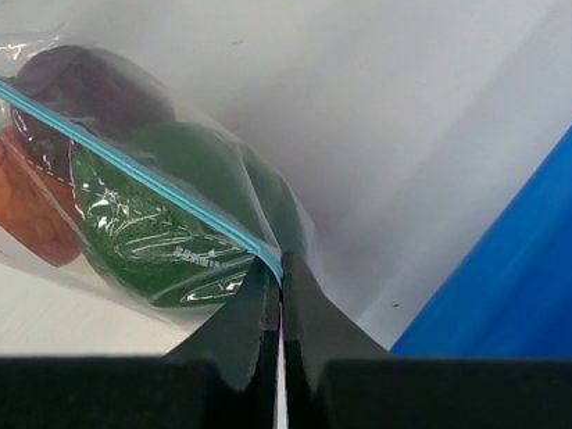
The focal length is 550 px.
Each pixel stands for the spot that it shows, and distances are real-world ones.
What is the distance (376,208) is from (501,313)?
14.6 cm

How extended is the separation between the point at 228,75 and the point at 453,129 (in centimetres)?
15.2

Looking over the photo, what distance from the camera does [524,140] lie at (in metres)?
0.306

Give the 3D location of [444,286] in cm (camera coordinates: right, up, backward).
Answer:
(5.0, -2.3, -17.3)

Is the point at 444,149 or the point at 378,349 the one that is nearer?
the point at 378,349

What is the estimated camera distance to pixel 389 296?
295mm

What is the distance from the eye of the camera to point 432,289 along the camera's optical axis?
291 mm

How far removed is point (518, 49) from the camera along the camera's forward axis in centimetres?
32.4

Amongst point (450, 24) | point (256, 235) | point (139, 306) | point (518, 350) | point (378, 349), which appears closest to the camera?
point (378, 349)

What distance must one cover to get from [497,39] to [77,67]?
0.815 feet

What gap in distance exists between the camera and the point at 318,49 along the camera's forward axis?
0.355m

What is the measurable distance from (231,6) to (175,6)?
0.044 m

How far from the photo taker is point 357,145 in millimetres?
327

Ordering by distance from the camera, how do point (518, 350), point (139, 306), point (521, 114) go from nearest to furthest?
point (139, 306) < point (518, 350) < point (521, 114)

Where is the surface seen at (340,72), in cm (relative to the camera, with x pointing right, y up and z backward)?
(3.5, 9.1, -34.6)

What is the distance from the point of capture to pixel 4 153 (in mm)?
212

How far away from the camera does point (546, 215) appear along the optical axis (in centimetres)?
17.0

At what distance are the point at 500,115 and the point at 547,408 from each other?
310mm

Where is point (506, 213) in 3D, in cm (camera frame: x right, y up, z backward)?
(7.1, 0.0, -17.5)

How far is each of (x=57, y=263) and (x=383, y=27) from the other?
0.813 feet

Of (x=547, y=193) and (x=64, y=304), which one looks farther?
(x=64, y=304)

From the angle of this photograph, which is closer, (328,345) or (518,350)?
(328,345)

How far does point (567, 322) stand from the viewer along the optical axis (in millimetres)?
268
